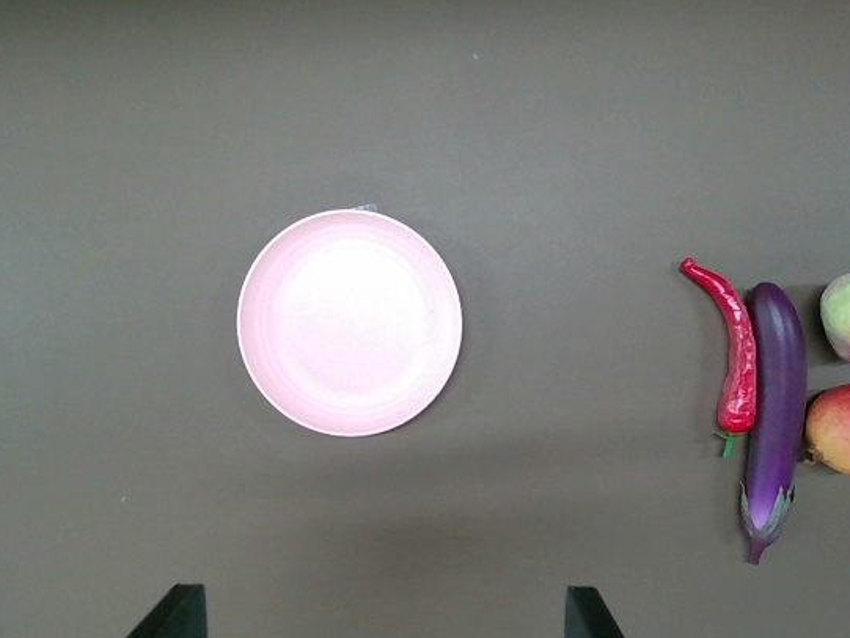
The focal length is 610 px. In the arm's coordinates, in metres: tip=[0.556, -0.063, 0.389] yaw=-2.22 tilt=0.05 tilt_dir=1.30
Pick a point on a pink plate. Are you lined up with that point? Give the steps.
Pink plate: at (349, 316)
Where the gripper would land: (436, 394)
Error right in the picture ≈ -0.077 m
Error up in the picture ≈ 0.070 m
Picture right, in the arm's axes = (cos(yaw), sin(yaw)) = (cos(-2.22), sin(-2.22)) = (-0.605, -0.797)
Picture up, in the arm's axes = (-sin(yaw), cos(yaw)) = (0.797, -0.605)
Move = error right × picture right + error up × picture up = -0.077 × (-0.605, -0.797) + 0.070 × (0.797, -0.605) = (0.102, 0.019) m
New position = tip + move = (0.556, -0.063) + (0.102, 0.019) = (0.658, -0.044) m
Length of the move = √(0.102² + 0.019²) = 0.104 m
Lined up (within 0.02 m)? 0.104 ≥ 0.02, so no
